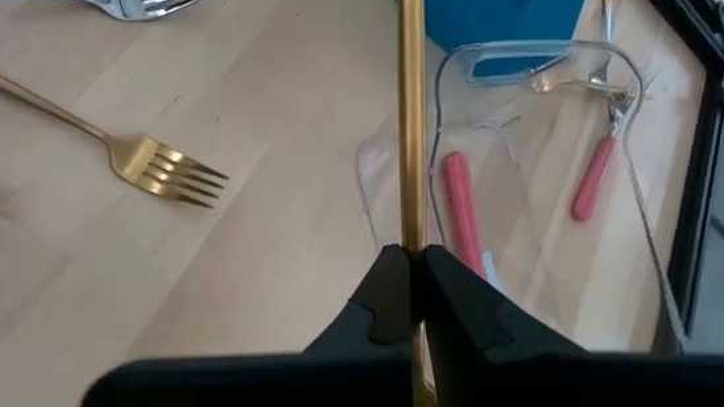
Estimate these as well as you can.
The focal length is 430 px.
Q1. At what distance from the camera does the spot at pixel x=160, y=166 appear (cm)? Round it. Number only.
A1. 23

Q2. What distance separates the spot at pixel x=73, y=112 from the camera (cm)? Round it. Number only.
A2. 22

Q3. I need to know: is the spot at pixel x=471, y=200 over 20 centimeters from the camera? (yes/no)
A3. Yes.

